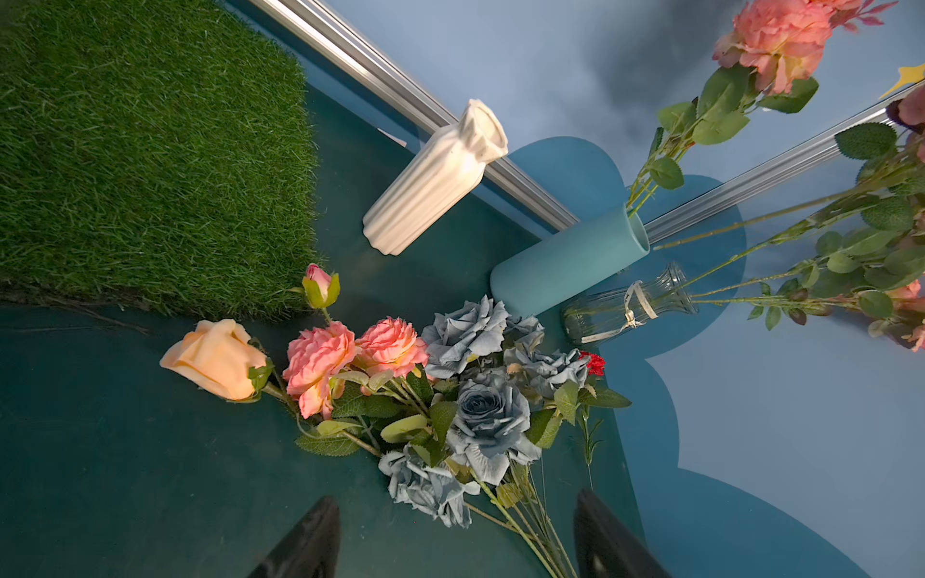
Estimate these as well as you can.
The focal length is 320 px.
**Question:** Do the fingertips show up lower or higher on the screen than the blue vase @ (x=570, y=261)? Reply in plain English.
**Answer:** The fingertips are lower in the picture.

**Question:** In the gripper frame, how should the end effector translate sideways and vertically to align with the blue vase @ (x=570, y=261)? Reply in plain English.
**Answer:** Go 5.9 inches right and 1.9 inches down.

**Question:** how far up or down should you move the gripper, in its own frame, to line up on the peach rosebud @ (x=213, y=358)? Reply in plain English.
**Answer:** It's 1.1 inches down in the gripper's frame.

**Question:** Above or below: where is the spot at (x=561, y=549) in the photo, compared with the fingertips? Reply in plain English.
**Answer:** In the photo, the spot at (x=561, y=549) is below the fingertips.

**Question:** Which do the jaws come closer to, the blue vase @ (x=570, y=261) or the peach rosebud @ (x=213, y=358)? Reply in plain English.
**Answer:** The peach rosebud is the closer one.

